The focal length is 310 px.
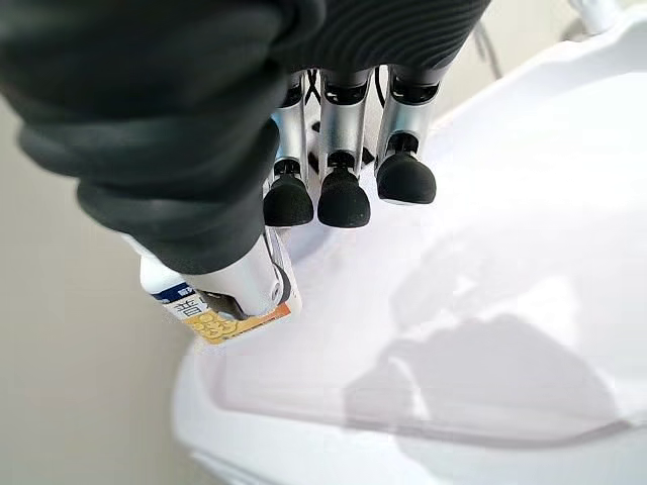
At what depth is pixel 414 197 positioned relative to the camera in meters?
0.104

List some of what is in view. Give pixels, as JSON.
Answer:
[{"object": "bottle", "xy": [210, 327]}]
